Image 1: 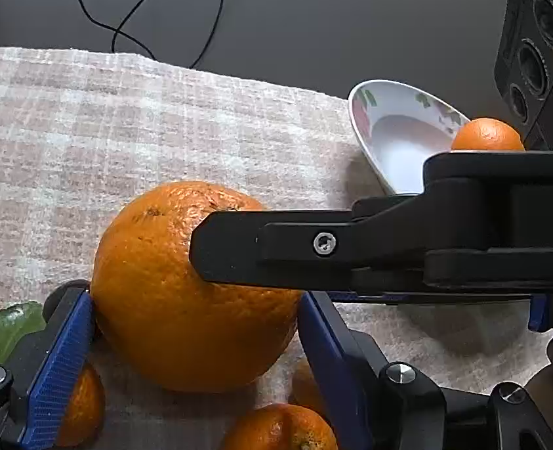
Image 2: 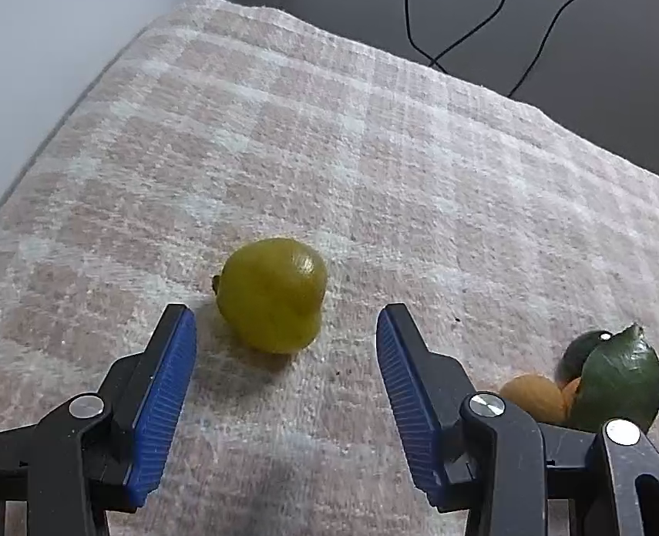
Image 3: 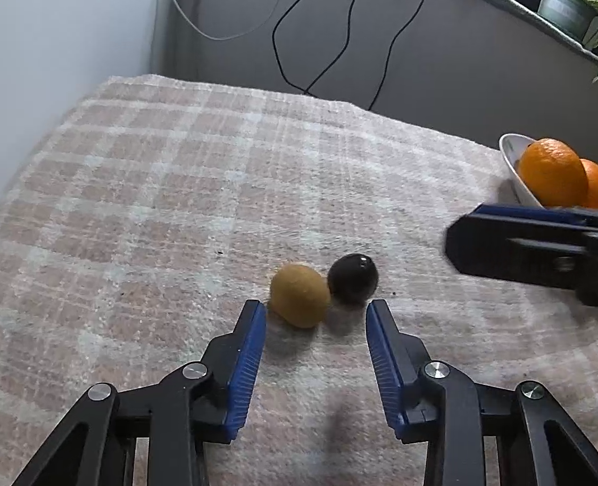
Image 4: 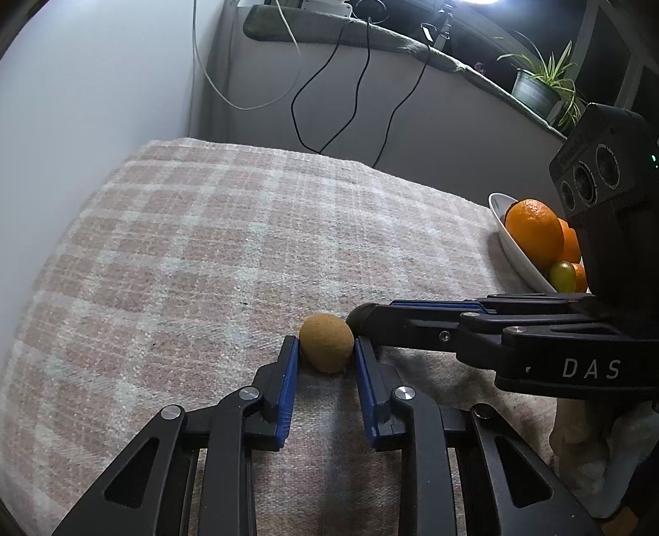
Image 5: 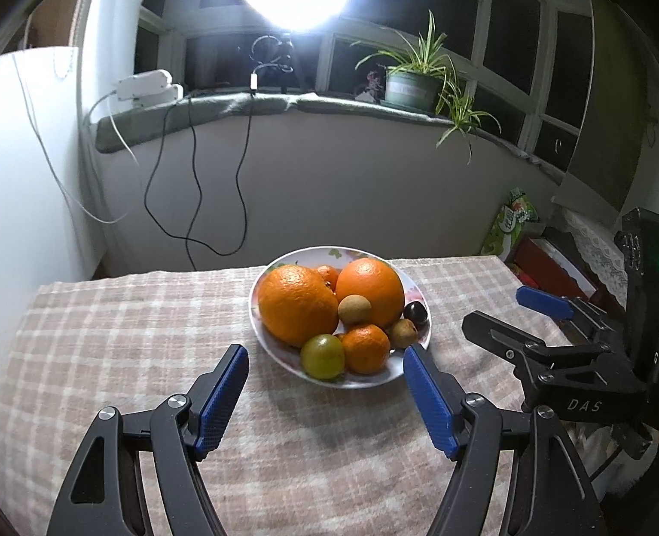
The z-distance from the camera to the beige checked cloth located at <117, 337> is 20.7 centimeters.
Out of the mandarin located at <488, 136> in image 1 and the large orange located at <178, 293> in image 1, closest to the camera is the large orange.
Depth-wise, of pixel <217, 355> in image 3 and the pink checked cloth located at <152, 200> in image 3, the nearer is pixel <217, 355> in image 3.
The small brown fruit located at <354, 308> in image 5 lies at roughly 20.6 centimeters from the camera.
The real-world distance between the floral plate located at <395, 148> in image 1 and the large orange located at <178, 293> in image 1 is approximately 22.5 centimeters.
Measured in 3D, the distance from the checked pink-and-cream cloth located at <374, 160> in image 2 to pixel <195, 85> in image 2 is 9.2 centimeters.
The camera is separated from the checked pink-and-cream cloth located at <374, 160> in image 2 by 21.4 centimeters.
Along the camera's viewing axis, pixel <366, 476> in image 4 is 8.7 centimeters out.
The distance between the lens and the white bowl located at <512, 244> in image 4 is 19.9 centimeters.
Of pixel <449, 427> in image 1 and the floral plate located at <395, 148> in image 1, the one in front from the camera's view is pixel <449, 427> in image 1.
